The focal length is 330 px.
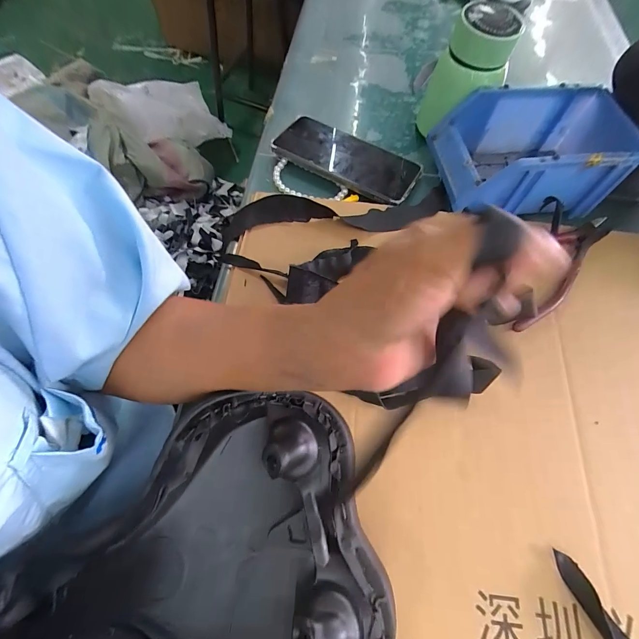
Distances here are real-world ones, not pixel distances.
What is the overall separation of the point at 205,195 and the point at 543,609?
139.3 cm

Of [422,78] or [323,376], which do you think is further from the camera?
[422,78]

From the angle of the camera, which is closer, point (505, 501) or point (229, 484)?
point (229, 484)

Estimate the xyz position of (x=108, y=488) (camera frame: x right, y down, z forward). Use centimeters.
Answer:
(-17.7, 14.2, 27.9)

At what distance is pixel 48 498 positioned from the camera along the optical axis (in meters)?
0.202

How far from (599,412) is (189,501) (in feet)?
1.025

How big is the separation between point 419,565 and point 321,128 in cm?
43.5

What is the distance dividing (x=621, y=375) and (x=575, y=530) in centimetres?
13.8

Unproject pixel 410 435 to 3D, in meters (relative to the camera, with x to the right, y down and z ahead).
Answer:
(0.068, 0.086, 0.247)

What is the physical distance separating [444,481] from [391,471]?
0.038 m

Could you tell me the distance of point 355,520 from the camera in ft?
0.656

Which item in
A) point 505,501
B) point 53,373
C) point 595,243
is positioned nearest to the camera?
point 53,373

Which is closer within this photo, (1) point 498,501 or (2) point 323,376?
(2) point 323,376

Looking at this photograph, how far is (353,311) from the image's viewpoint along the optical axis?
14.9cm

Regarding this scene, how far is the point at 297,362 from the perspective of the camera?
167 mm

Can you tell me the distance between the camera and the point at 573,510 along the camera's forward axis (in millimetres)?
233

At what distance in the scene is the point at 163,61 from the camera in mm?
1991

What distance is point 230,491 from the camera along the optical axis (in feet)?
0.685

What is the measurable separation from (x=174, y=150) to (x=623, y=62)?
1240 mm

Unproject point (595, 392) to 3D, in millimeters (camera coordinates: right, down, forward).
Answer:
(226, 60, 272)

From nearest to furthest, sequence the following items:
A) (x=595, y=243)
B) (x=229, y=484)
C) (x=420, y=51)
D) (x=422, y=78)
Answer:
(x=229, y=484) < (x=595, y=243) < (x=422, y=78) < (x=420, y=51)

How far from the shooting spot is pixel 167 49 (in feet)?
6.420

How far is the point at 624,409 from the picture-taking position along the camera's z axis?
0.271 m
